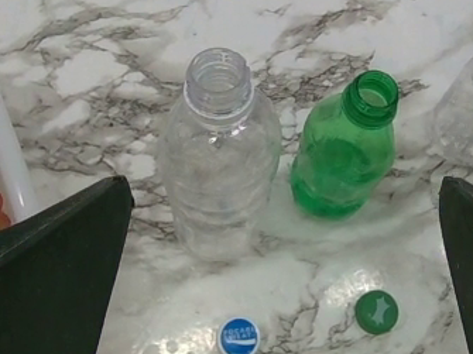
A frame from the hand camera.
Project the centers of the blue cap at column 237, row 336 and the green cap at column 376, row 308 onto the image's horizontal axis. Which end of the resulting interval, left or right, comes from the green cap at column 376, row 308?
right
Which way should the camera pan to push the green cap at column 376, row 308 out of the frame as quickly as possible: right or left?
left
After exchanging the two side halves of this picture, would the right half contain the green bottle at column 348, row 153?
no
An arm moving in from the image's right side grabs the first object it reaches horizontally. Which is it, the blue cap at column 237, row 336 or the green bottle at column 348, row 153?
the green bottle
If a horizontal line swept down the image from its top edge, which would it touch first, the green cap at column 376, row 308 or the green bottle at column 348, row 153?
the green bottle
